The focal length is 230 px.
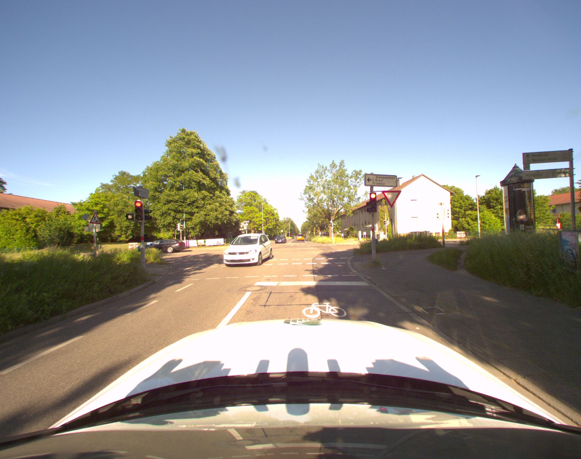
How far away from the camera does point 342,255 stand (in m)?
14.4

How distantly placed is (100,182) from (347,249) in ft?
164

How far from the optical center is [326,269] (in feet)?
30.5

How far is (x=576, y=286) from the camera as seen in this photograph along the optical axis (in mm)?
4041

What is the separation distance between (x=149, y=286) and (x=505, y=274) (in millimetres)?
10414

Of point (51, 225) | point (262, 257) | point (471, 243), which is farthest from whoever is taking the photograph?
point (51, 225)

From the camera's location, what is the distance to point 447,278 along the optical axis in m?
6.52

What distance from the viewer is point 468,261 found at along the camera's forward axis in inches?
290

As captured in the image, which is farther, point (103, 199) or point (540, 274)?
point (103, 199)

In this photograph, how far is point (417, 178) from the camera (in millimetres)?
35964

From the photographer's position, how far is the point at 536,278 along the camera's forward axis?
4791 mm

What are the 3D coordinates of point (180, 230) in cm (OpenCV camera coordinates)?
(-1362, 12, 2921)

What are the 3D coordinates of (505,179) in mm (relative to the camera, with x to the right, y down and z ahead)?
(15078, -3487, 15504)

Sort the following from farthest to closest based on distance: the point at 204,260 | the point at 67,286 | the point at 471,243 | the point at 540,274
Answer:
the point at 204,260, the point at 471,243, the point at 67,286, the point at 540,274

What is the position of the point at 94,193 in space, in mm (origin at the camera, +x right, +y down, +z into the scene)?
(-33079, -5991, 40239)

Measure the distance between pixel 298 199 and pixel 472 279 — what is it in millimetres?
33634

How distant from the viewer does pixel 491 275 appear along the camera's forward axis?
5.98 m

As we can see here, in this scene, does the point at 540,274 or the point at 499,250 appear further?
the point at 499,250

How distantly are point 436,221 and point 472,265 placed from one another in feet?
112

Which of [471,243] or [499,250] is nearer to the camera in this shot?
[499,250]

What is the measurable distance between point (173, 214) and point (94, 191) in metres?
21.4

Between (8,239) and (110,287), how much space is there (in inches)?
1579

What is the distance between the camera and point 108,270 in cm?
685
